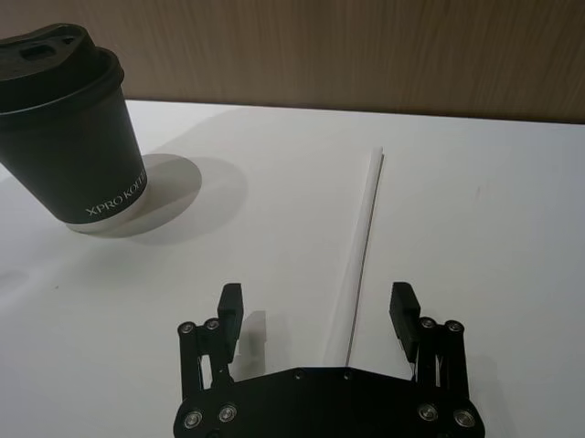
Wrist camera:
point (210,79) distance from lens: 34.8 cm
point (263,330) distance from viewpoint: 18.4 cm
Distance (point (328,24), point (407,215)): 16.7 cm
